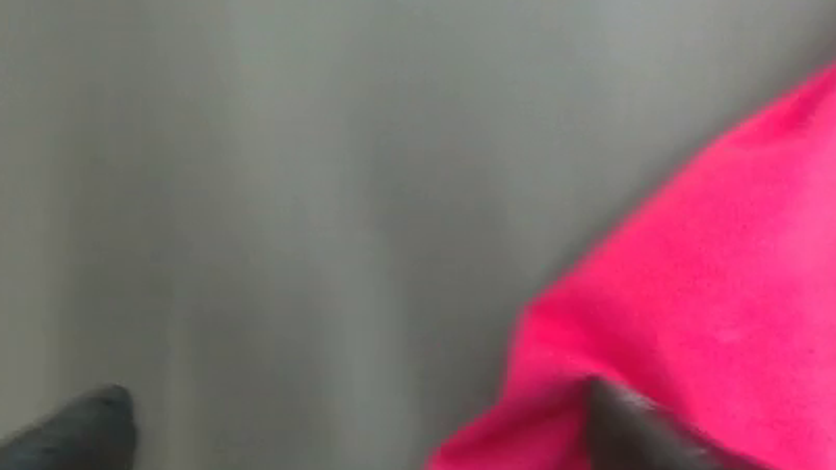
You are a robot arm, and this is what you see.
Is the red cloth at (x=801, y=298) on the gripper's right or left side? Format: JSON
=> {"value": "right"}
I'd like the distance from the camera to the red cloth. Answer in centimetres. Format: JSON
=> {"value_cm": 13.8}
